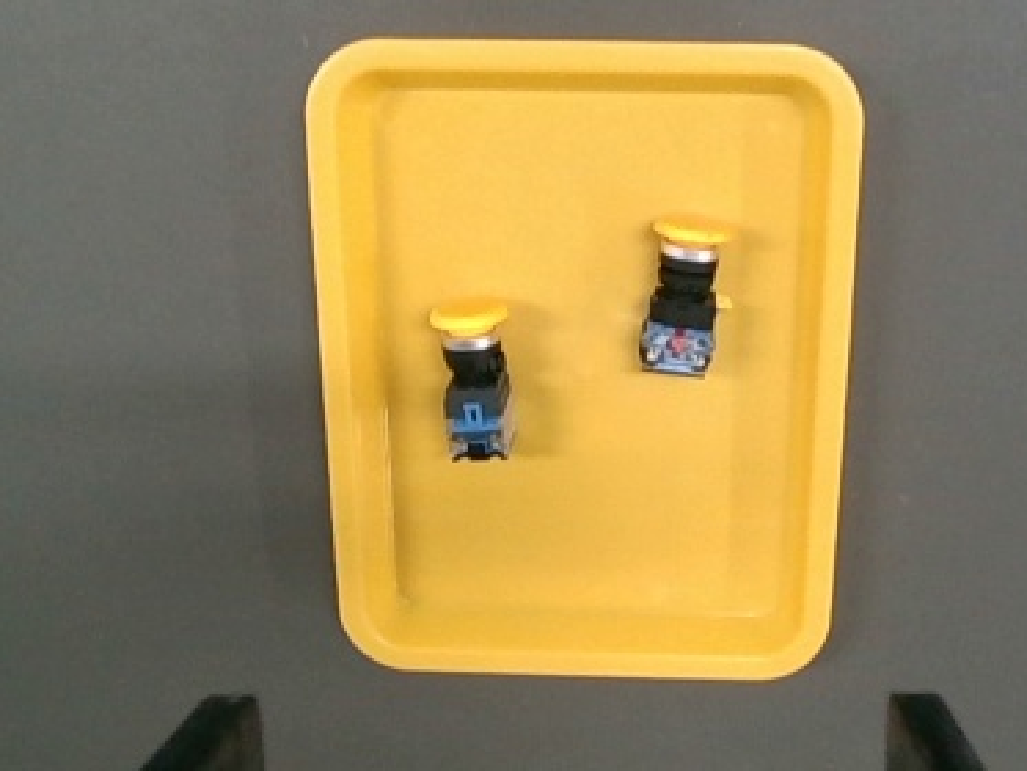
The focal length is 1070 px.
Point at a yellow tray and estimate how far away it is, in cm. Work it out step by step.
Position in the image: (651, 538)
Edges: (575, 673), (585, 43)
Span in pixels = sqrt((585 - 575)**2 + (673 - 43)**2) = 630 px
True span ~ 33.2 cm
Depth = focal length * true span / span in pixels = 1070 * 33.2 / 630 = 56.4 cm
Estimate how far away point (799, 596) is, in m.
0.57
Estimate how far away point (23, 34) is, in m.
0.53
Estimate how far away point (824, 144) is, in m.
0.51
